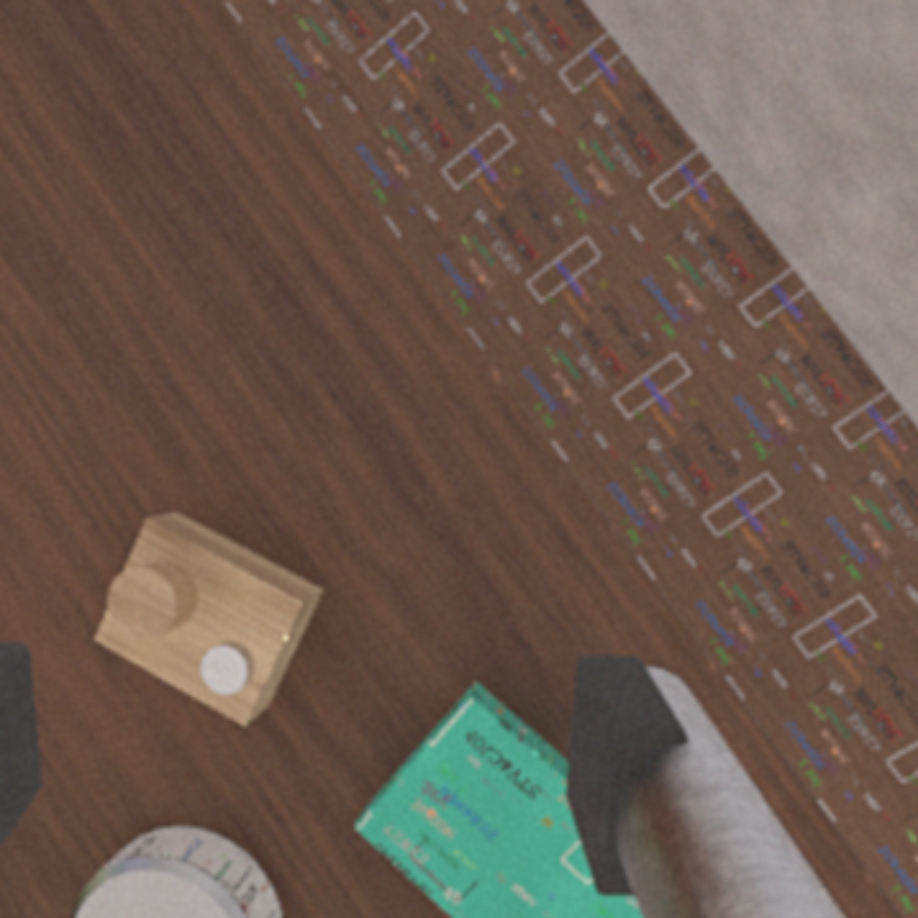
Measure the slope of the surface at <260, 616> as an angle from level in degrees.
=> 0
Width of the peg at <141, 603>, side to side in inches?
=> 1
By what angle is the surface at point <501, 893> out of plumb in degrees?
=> 90
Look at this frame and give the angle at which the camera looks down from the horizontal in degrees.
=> 82
